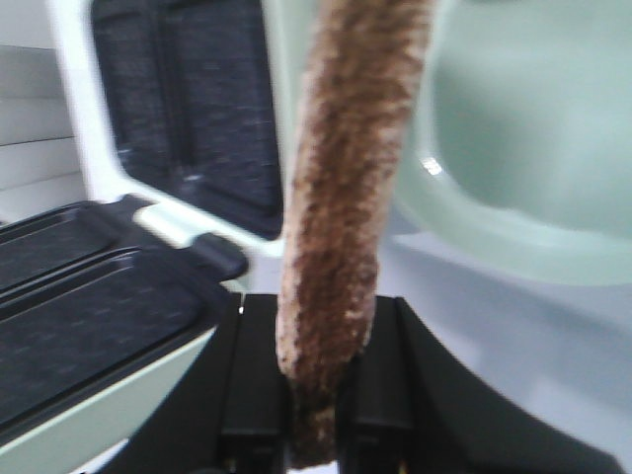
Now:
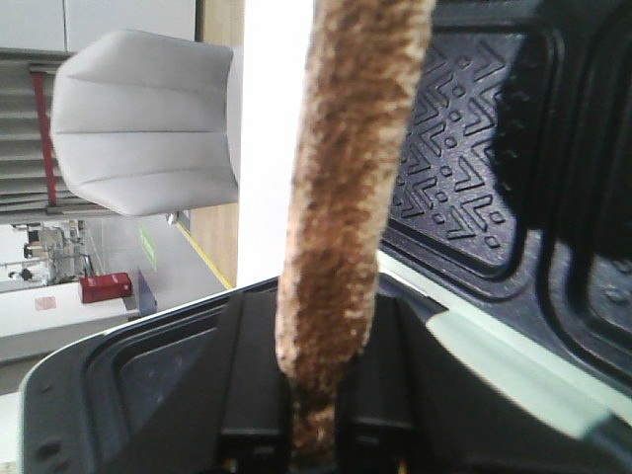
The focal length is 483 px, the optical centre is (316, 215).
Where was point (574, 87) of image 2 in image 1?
[160, 46]
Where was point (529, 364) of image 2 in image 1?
[181, 214]
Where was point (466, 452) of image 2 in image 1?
on the gripper
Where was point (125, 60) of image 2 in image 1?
out of view
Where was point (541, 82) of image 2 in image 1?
[152, 45]
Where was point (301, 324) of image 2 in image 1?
moved
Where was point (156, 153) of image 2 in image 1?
[42, 160]
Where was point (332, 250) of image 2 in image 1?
moved
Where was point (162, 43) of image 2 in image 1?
[30, 54]
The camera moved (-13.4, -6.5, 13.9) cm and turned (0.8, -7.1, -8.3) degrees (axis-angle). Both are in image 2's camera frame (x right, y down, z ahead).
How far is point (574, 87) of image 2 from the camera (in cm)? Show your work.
Same point in image 1: (160, 46)
Lens distortion: small
With the camera's turn undone = (160, 46) rotated by (-0.8, 7.1, 8.3) degrees = (249, 42)
Shift in x = 249 - 574 = -325 px
Pixels from centre = 249 - 316 = -67 px
Depth = (focal length · move right - pixels from centre · move ahead) / shift = (483 · (-13.4) - (-67) · 13.9) / (-325) = (-6472.2 - (-931.3)) / (-325) = -5540.9 / (-325) = 17.0 cm
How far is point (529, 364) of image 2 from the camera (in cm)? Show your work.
Same point in image 1: (181, 214)
Lens distortion: small
With the camera's turn undone = (181, 214) rotated by (-0.8, 7.1, 8.3) degrees = (245, 206)
Shift in x = 245 - 529 = -284 px
Pixels from centre = 245 - 316 = -71 px
Depth = (focal length · move right - pixels from centre · move ahead) / shift = (483 · (-13.4) - (-71) · 13.9) / (-284) = (-6472.2 - (-986.9)) / (-284) = -5485.3 / (-284) = 19.3 cm
